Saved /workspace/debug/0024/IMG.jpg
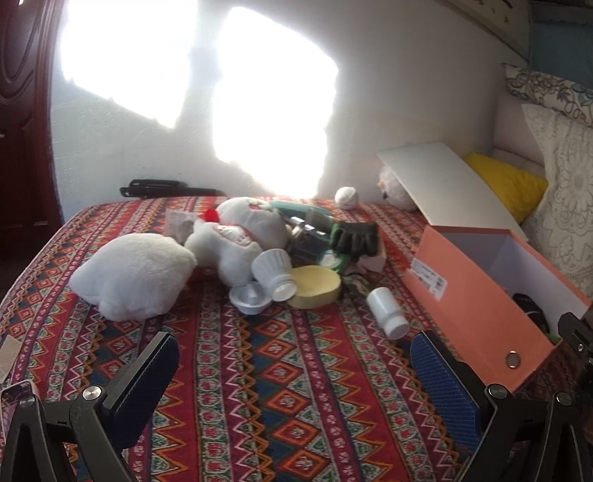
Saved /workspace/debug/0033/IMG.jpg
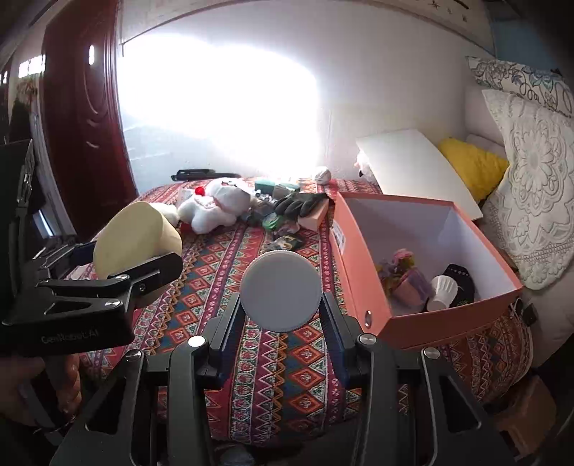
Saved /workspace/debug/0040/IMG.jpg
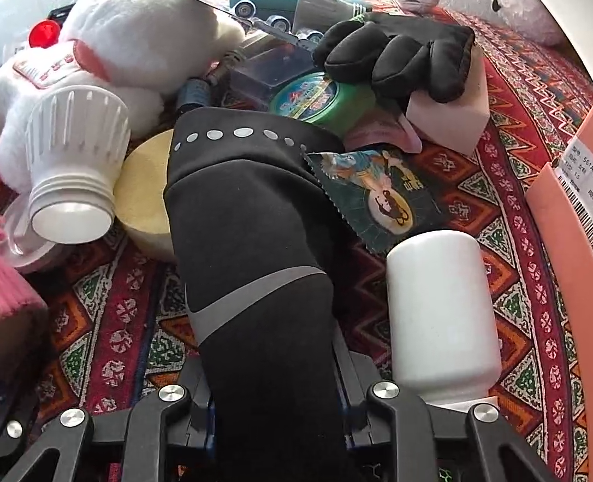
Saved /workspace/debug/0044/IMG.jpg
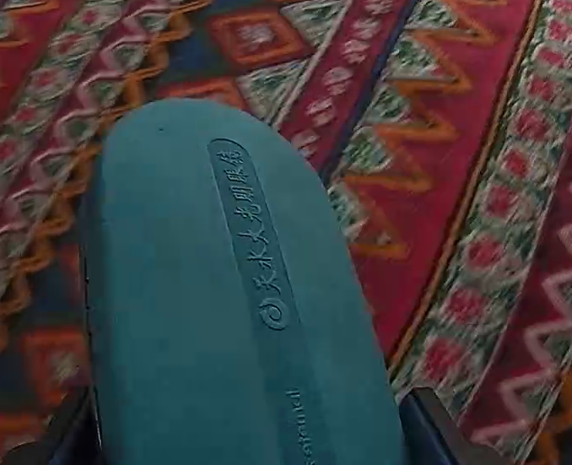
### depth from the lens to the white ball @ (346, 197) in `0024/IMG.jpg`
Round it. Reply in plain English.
It's about 68 cm away.

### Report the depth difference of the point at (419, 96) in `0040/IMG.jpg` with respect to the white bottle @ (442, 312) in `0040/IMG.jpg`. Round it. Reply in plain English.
8 cm behind.

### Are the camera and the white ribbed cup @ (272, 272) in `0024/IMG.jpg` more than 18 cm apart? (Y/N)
Y

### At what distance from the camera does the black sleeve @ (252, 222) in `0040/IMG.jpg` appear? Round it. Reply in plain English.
I'd say 11 cm.

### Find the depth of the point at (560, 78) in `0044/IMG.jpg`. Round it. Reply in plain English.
The point at (560, 78) in `0044/IMG.jpg` sits about 21 cm away.

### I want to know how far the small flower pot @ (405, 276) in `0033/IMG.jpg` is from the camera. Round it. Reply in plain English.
I'd estimate 35 cm.

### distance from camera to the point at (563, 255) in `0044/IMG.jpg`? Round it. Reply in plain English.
Somewhere near 18 cm.

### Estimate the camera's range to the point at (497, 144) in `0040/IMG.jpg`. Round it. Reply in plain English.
Maybe 22 cm.

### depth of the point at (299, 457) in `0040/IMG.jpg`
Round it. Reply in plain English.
7 cm.

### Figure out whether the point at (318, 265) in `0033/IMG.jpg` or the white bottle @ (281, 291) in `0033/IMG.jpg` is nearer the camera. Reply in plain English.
The white bottle @ (281, 291) in `0033/IMG.jpg` is closer.

